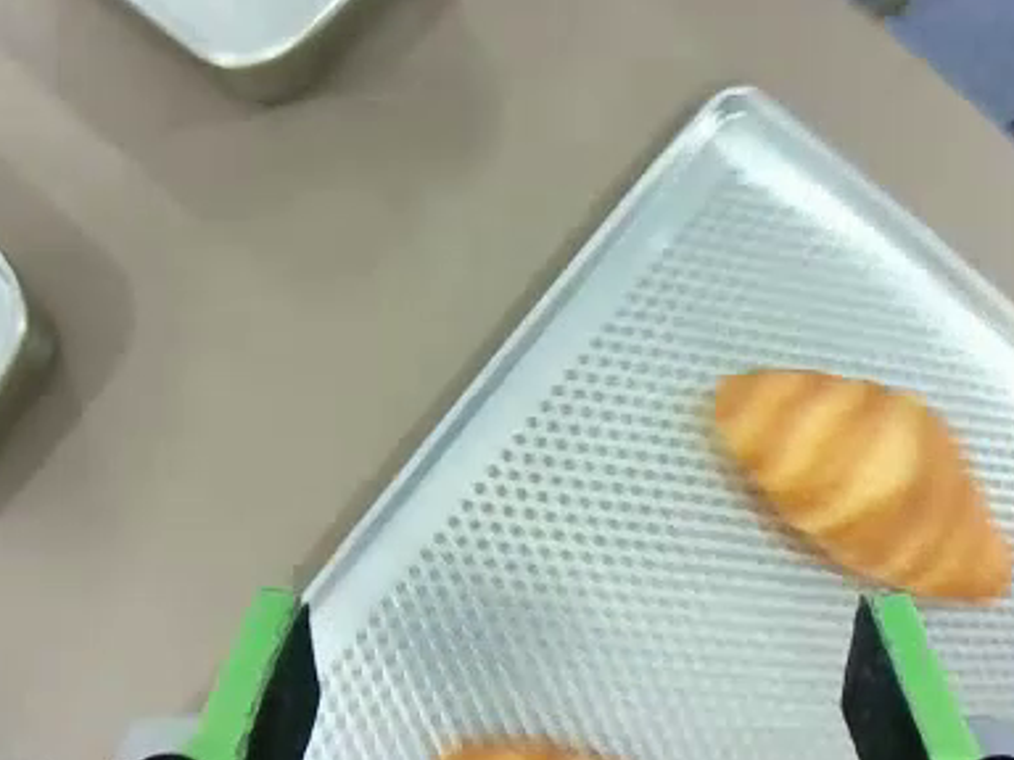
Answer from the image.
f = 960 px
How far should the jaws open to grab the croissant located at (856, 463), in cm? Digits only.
6.9
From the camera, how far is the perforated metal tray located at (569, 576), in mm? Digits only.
361
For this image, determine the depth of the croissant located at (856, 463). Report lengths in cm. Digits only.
33.7
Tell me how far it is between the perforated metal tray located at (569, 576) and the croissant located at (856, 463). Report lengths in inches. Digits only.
4.6
